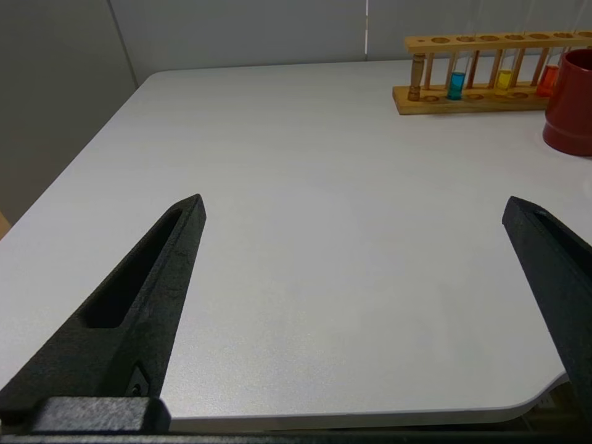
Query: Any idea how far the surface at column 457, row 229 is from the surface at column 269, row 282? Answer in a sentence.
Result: The real-world distance between the surface at column 457, row 229 and the surface at column 269, row 282 is approximately 16.3 cm.
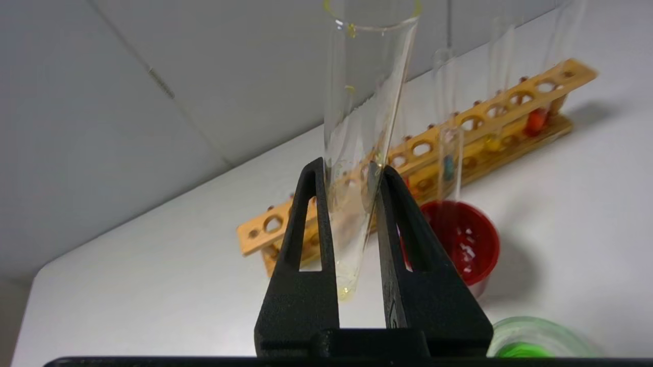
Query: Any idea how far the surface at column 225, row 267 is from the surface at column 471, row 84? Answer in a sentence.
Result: The real-world distance between the surface at column 225, row 267 and the surface at column 471, row 84 is approximately 44.7 cm.
